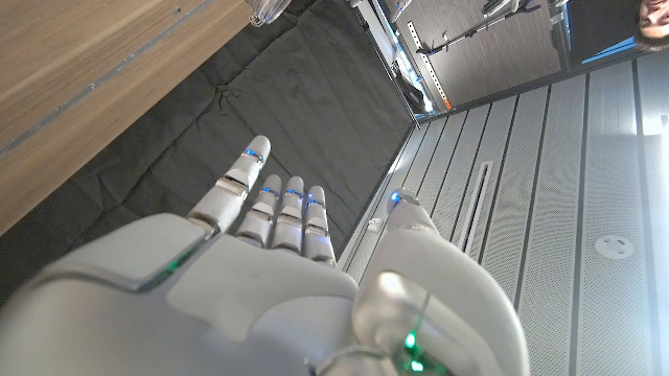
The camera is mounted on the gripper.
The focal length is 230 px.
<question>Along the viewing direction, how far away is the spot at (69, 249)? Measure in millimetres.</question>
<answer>Looks like 525 millimetres.</answer>
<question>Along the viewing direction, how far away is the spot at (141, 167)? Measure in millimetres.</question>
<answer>Looks like 599 millimetres.</answer>
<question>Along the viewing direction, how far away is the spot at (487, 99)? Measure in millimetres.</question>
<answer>Looks like 2211 millimetres.</answer>
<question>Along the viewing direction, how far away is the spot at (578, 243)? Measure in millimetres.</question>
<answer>Looks like 1184 millimetres.</answer>
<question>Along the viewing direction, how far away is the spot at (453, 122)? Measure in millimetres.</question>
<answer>Looks like 2415 millimetres.</answer>
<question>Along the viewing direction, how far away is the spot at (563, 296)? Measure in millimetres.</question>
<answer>Looks like 1101 millimetres.</answer>
